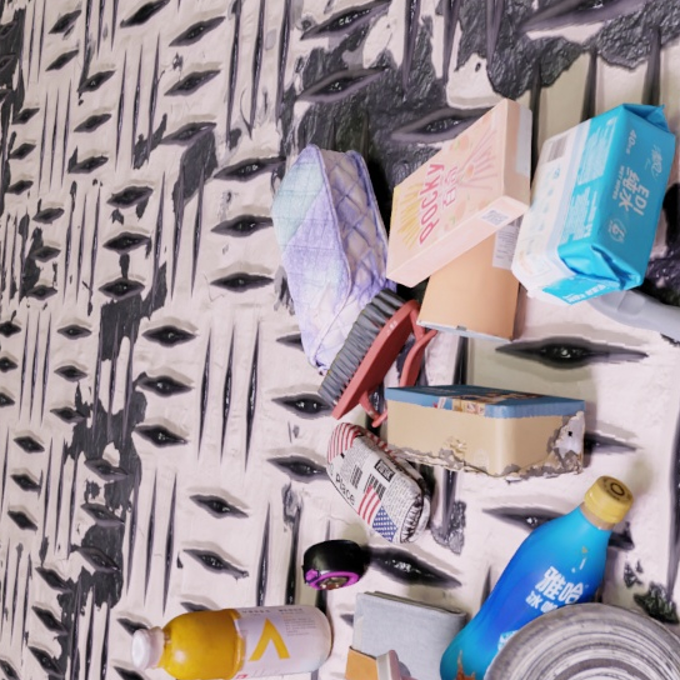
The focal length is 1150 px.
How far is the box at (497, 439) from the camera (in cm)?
88.8
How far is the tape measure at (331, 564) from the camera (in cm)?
108.0
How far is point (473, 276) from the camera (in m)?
0.874
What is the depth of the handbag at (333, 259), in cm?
110.0
